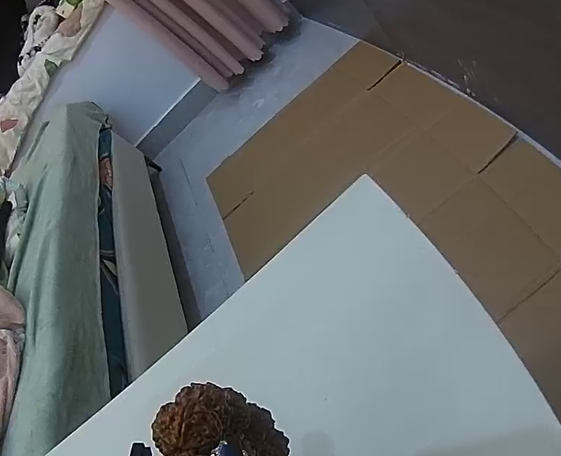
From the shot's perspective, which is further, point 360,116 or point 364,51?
point 364,51

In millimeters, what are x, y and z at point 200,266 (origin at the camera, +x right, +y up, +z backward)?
(-221, -106, -1221)

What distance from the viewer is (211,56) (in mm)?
1540

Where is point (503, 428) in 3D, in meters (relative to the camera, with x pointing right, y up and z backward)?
(0.111, -0.084, -0.178)

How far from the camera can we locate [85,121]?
143.7cm

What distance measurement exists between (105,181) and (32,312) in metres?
0.637

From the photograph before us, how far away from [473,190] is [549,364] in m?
0.361

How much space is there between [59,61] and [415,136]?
128.1 centimetres

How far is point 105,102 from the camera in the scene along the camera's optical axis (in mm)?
1640

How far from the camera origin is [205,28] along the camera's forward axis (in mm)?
1480

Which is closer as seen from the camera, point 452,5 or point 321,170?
point 452,5

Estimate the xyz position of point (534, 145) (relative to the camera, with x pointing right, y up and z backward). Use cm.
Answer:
(50.0, 18.9, -76.7)

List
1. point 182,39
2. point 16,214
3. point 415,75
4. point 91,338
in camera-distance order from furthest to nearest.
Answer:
point 182,39, point 415,75, point 16,214, point 91,338

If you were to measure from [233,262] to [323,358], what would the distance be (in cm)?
88.7

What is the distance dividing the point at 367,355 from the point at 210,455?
0.154 meters

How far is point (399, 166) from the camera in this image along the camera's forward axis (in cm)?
96.0

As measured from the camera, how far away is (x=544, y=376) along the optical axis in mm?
556

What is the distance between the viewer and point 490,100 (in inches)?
33.28

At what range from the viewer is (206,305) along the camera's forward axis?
111.4 centimetres

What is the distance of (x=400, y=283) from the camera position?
10.33 inches

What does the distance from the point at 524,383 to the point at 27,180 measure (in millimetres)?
1375

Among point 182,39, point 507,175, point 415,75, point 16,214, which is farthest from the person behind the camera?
point 182,39

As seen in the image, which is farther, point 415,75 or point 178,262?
point 178,262
